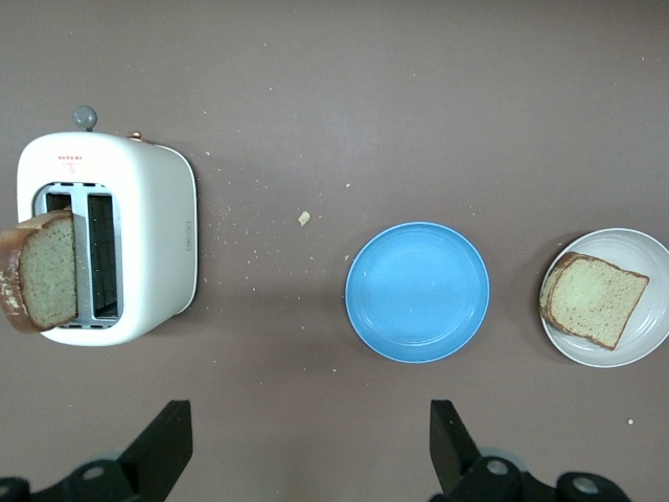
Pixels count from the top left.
### In your own frame, how far and which ways do you need to move to touch the toaster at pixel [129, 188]?
A: left: 7.8 in, down: 4.2 in and forward: 9.8 in B: right: 7.8 in, up: 4.2 in and forward: 9.8 in C: left: 7.8 in, up: 4.2 in and forward: 9.8 in D: right: 7.8 in, down: 4.2 in and forward: 9.8 in
C

### How far is the blue plate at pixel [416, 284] beyond where the jaws currently end, along the gripper axis?
A: 16.0 in B: 3.0 in C: 5.2 in D: 9.1 in
A

